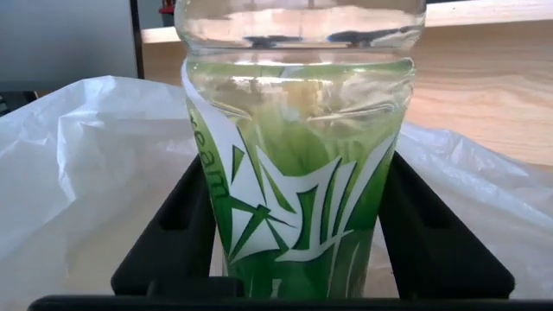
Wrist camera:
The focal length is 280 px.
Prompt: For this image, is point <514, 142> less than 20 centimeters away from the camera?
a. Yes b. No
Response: b

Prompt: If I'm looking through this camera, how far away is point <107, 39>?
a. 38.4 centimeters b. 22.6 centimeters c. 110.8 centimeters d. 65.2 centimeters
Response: a

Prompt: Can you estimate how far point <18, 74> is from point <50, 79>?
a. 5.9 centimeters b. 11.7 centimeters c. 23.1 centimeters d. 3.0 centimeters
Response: a

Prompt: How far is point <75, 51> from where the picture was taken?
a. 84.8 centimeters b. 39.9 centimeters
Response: b

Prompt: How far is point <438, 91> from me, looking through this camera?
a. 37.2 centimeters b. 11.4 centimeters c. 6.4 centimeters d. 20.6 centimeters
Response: a

